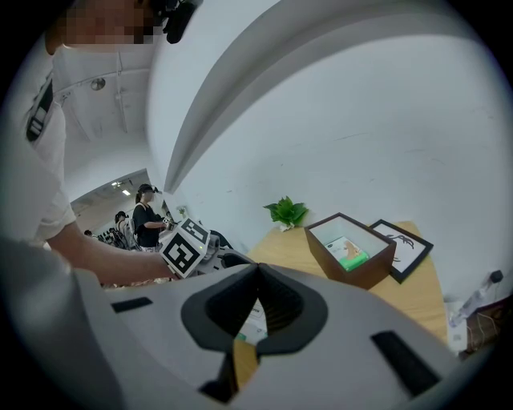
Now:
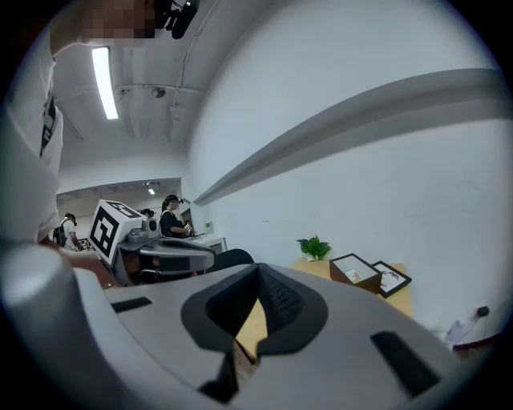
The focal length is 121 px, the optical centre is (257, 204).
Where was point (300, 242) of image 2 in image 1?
[270, 208]
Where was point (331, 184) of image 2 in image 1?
[293, 119]
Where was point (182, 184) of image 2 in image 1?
[149, 174]
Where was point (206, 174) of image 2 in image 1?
[163, 155]
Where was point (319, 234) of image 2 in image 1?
[290, 193]
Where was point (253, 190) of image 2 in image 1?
[208, 157]
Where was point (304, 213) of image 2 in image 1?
[267, 169]
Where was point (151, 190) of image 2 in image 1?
[125, 192]
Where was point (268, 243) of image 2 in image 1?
[237, 216]
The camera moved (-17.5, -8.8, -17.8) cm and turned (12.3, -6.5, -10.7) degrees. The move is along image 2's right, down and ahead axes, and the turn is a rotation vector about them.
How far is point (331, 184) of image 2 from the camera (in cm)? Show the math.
Same point in image 1: (293, 119)
Lens distortion: too large to triangulate
Estimated depth ≈ 59.6 cm
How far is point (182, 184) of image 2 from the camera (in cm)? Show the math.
Same point in image 1: (149, 174)
Lens distortion: too large to triangulate
Estimated depth ≈ 279.6 cm
